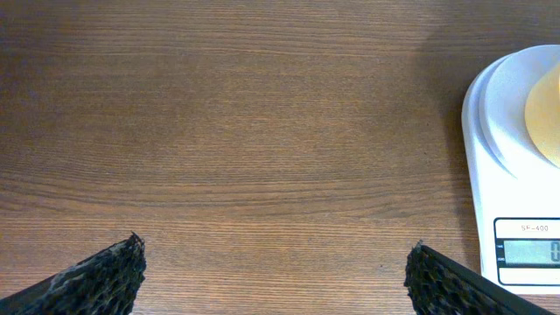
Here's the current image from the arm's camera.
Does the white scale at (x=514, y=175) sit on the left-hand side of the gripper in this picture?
no
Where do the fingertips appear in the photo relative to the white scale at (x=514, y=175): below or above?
below
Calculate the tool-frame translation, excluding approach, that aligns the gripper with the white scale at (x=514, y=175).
20.3 cm right and 4.9 cm down
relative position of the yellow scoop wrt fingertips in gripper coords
20.3 cm right, 1.7 cm up and 14.4 cm forward
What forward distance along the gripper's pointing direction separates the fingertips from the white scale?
14.3 cm
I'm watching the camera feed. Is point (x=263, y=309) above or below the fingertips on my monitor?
below
